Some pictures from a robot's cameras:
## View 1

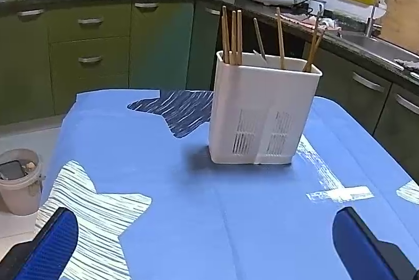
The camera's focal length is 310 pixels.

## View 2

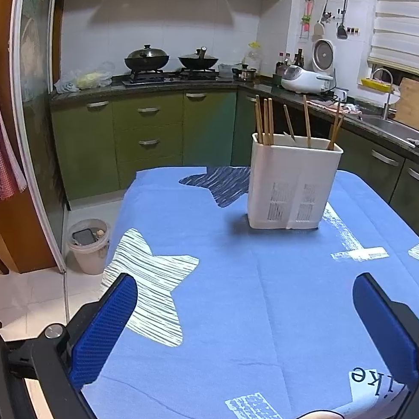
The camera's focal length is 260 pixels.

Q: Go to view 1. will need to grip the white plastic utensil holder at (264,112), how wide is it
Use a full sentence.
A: For the white plastic utensil holder at (264,112), the width is 5.6 inches.
